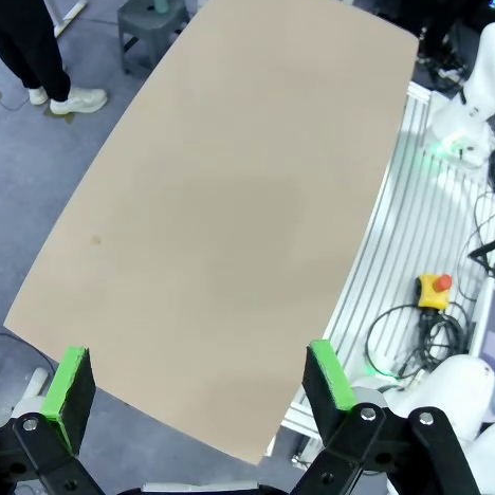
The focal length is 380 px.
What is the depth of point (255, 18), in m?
0.906
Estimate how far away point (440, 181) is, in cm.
92.4
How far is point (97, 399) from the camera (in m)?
1.560
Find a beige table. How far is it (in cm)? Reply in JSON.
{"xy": [221, 221], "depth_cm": 77.5}
